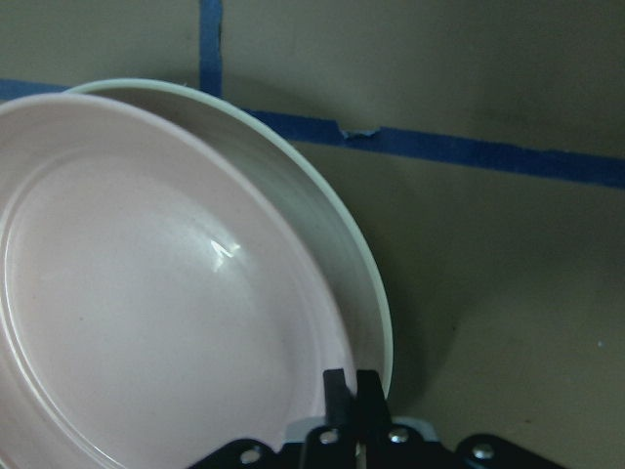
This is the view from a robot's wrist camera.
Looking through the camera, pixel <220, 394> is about 21.1 cm away.
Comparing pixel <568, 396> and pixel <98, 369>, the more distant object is pixel <98, 369>.
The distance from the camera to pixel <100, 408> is 23.5 cm.
